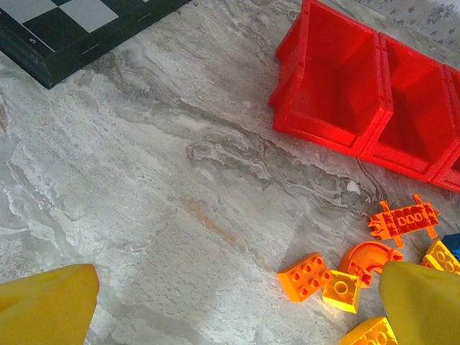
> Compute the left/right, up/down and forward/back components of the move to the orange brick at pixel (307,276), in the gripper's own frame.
The gripper should go 72 millimetres right, 147 millimetres down and 146 millimetres forward.
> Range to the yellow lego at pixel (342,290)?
It's 296 millimetres away.
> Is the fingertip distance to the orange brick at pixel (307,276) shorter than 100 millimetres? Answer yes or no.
No.
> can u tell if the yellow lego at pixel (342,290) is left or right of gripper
I'm going with right.
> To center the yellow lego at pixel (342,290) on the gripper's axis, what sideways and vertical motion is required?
The alignment correction needed for the yellow lego at pixel (342,290) in gripper coordinates is 112 millimetres right and 168 millimetres down.
